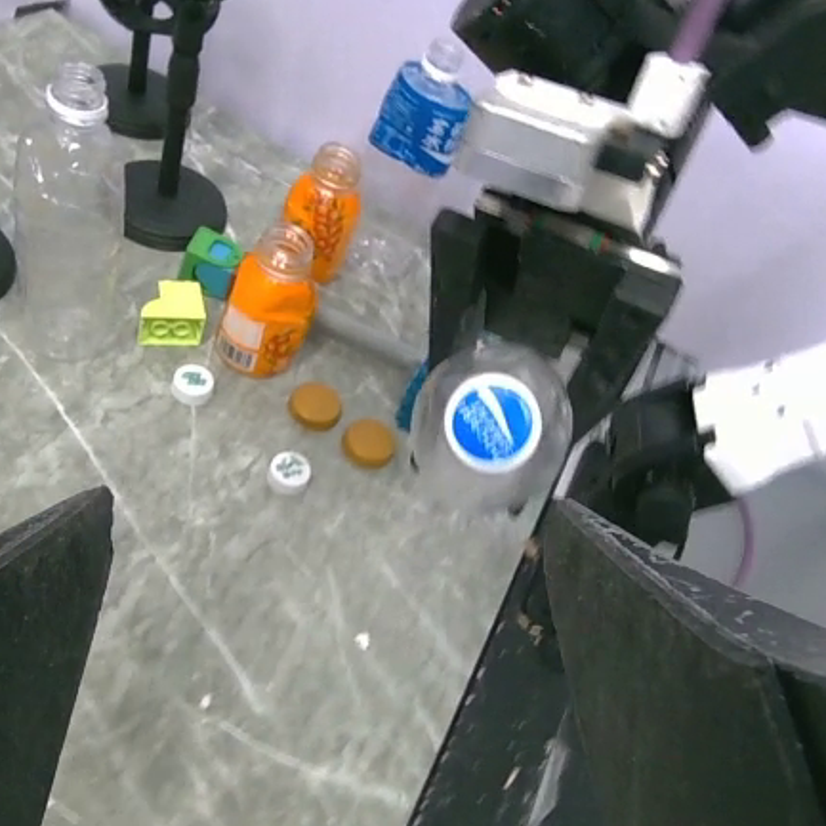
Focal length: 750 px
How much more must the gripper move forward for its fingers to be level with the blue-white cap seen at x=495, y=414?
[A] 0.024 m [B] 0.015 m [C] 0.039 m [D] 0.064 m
[D]

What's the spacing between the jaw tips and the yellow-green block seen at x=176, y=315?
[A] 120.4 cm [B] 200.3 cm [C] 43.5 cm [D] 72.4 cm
[C]

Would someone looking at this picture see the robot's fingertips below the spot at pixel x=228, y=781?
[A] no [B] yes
[A]

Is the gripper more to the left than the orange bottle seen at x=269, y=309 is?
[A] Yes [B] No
[B]

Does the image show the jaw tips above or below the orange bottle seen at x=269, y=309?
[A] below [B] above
[A]

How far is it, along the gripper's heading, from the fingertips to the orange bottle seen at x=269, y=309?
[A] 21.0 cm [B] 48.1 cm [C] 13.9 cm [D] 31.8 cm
[D]

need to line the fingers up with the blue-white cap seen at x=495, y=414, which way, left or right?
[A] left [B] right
[B]

